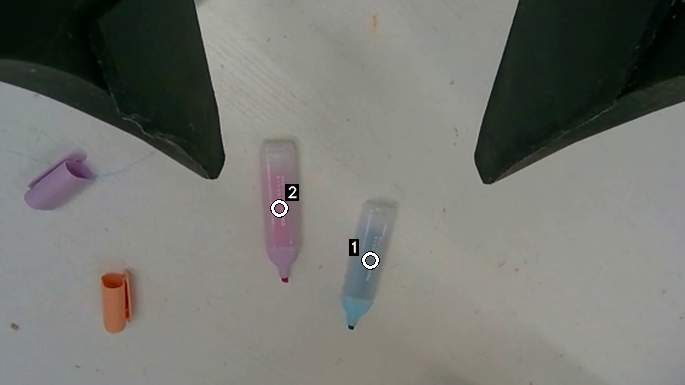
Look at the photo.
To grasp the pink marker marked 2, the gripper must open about 2.7cm.
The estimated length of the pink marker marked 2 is 10.5cm.
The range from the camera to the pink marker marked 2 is 32.4cm.
